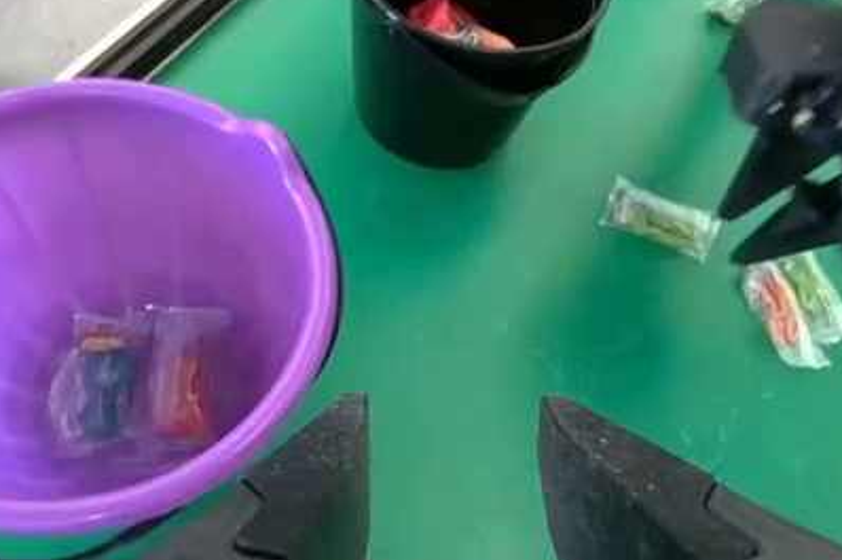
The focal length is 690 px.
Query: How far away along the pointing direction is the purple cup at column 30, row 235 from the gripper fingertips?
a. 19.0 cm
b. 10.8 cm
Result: a
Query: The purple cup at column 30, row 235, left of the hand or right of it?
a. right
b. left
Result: b
